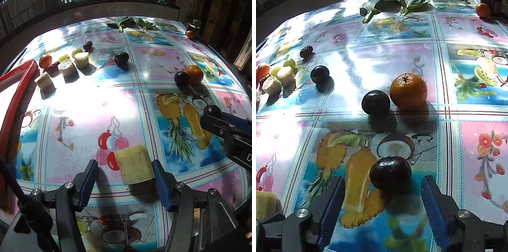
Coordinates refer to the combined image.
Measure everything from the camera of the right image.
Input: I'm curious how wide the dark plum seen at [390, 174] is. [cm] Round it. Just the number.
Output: 3
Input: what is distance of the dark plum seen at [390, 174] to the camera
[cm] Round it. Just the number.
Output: 12
